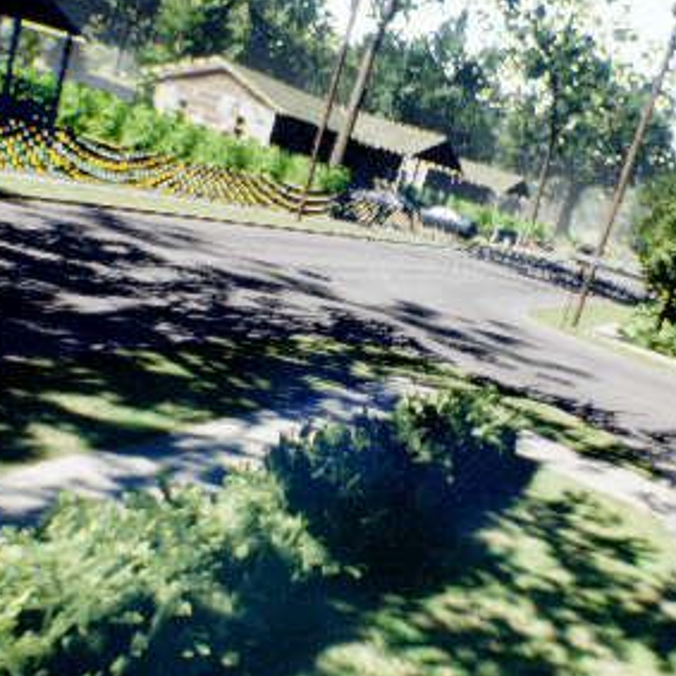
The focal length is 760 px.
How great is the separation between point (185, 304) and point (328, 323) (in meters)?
2.80

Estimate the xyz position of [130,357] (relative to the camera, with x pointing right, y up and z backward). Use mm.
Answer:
(-2421, -227, -9432)

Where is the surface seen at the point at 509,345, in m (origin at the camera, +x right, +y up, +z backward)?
(4.13, -0.17, -17.80)

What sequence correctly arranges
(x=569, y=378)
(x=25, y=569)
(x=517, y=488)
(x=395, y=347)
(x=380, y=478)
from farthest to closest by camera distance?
1. (x=569, y=378)
2. (x=395, y=347)
3. (x=517, y=488)
4. (x=380, y=478)
5. (x=25, y=569)

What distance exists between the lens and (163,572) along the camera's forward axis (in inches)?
166

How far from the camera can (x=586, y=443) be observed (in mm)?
11162

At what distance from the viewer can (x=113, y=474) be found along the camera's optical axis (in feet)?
21.4

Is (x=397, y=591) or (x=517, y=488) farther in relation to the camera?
(x=517, y=488)

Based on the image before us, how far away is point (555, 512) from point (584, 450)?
2.58 m

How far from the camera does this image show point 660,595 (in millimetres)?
7095

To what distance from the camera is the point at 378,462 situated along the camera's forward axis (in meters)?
6.21

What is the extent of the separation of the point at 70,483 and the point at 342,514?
214 centimetres

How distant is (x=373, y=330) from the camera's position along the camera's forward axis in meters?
15.1

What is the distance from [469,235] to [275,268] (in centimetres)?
3519

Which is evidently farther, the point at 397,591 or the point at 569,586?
the point at 569,586

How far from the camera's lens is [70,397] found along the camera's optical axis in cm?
780

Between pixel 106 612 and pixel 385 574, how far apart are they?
283cm

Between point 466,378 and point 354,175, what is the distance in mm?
48478

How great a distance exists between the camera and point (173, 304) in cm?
1287

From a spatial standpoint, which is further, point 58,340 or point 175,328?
point 175,328

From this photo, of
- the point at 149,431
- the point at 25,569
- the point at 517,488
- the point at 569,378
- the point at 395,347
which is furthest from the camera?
the point at 569,378

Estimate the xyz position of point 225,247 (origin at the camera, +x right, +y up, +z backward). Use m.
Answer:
(-2.77, 2.32, -19.96)

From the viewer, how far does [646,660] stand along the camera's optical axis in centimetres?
592
